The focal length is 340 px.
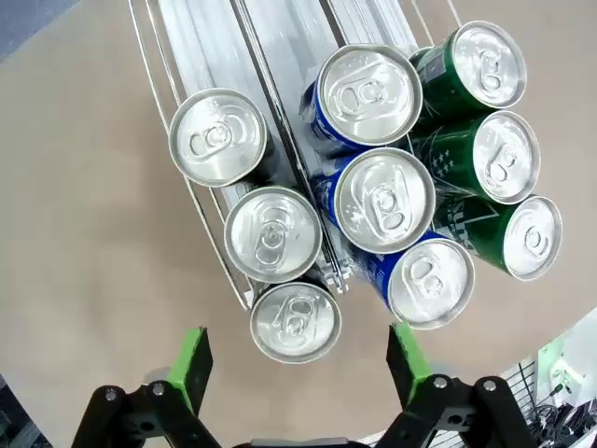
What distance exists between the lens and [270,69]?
0.887 ft

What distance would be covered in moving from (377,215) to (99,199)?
0.883 feet

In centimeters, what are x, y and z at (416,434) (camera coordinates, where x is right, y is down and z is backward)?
(3.2, 5.6, -7.6)

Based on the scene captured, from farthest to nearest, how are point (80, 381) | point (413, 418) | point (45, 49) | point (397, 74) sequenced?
point (80, 381) → point (45, 49) → point (397, 74) → point (413, 418)

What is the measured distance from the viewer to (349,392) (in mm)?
341

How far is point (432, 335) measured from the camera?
333 mm

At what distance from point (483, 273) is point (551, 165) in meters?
0.15

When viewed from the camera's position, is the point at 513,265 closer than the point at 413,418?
No

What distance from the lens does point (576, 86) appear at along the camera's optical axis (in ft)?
0.95

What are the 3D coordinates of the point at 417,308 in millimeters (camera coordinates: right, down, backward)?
(63, 44, -169)

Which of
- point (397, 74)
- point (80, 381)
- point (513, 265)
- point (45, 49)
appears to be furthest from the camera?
point (80, 381)

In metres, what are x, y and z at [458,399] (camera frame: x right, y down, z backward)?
(0.051, 0.055, -0.090)

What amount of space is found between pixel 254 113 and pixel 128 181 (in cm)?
18.8

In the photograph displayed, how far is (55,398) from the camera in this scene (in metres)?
0.33

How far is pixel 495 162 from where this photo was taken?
0.16 meters

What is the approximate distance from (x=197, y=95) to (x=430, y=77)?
13.2 cm

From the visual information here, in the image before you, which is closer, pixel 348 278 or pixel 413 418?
pixel 413 418

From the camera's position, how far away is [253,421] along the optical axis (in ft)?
1.12

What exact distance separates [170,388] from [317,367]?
264 millimetres

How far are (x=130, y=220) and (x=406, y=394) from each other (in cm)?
28.3

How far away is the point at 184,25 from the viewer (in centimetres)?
25.7

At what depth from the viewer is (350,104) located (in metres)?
0.15

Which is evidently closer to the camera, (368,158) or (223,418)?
(368,158)
